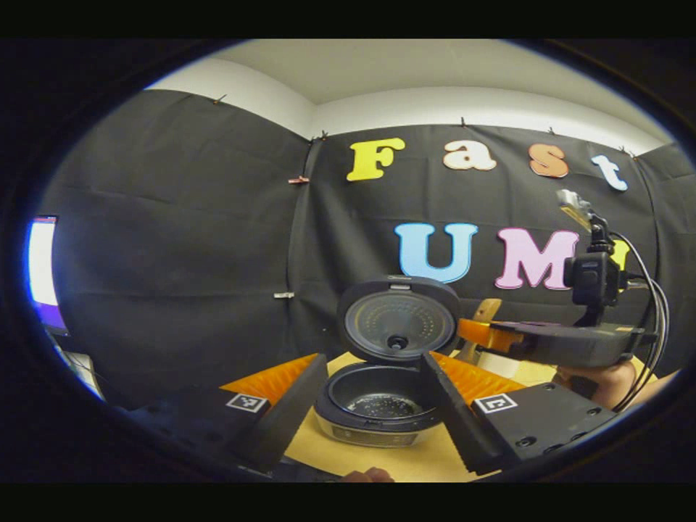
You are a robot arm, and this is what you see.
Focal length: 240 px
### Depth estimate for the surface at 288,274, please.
The camera is 112.4 centimetres from the surface at 288,274.

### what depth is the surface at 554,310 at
Close to 61.5 centimetres.

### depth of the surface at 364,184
96.4 centimetres or so.

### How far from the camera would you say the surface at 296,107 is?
Depth: 115.6 centimetres.

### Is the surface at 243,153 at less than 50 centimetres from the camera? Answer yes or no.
No.

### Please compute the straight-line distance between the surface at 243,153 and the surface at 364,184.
Best guess: 57.2 centimetres.

